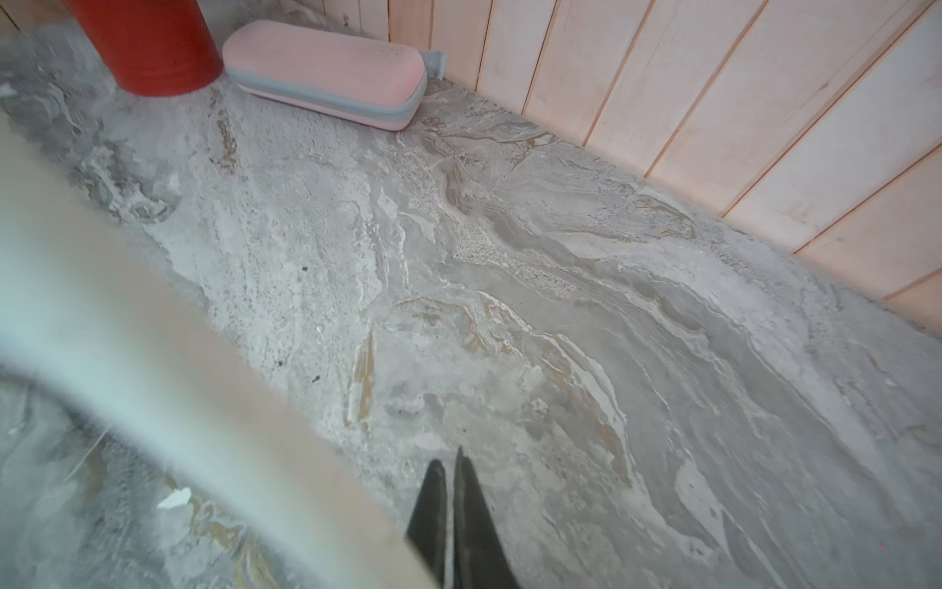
Distance (the red cup located at (152, 40), the pink case located at (354, 78)): 6.6 inches
camera range to the pink case: 10.9 inches
the pink case span: 6.8 inches
the pink case grip opening: 2.8 inches
